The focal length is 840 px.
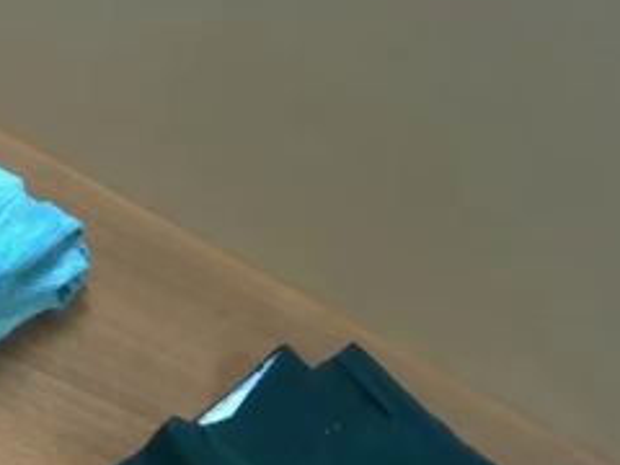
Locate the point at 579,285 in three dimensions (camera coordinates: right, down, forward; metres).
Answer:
(0.199, 0.041, 0.647)

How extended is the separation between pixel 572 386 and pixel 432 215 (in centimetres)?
18.8

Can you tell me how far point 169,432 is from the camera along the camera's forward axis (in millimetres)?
363

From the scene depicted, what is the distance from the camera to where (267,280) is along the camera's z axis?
0.634m

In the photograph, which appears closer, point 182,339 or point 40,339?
point 40,339

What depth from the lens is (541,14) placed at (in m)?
0.573

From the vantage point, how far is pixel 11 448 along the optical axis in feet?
1.095

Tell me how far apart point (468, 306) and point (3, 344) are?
37.5 centimetres

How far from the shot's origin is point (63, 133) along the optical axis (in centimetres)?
60.1

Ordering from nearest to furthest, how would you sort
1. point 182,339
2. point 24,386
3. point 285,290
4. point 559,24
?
point 24,386 < point 182,339 < point 559,24 < point 285,290

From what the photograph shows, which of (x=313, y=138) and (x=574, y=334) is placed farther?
(x=574, y=334)

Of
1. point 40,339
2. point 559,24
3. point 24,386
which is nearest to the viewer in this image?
point 24,386

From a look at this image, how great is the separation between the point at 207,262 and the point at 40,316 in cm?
19.0

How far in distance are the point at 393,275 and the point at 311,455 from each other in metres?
0.233

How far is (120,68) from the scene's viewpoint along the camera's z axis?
585 millimetres

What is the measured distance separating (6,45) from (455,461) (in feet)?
1.338

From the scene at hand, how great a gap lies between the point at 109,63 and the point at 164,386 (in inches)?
10.00

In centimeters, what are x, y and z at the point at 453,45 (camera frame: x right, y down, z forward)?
(9.2, -12.2, 58.0)

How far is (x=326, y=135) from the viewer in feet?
1.977

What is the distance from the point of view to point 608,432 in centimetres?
69.9

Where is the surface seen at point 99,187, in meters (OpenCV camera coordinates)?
(-0.155, -0.033, 0.610)

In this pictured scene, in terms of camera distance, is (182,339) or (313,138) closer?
(182,339)

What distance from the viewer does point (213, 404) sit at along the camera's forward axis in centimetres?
44.7
